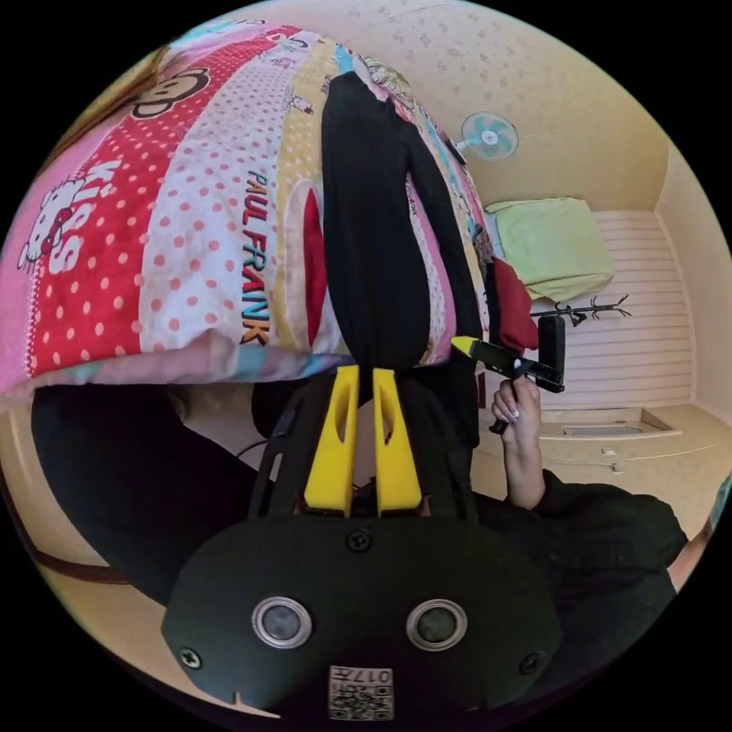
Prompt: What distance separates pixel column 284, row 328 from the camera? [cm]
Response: 17.2 cm

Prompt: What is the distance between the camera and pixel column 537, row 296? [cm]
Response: 155.9 cm

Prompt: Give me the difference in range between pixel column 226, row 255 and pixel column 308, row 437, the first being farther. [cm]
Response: 4.5 cm

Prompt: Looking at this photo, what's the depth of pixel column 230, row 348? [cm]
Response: 15.4 cm

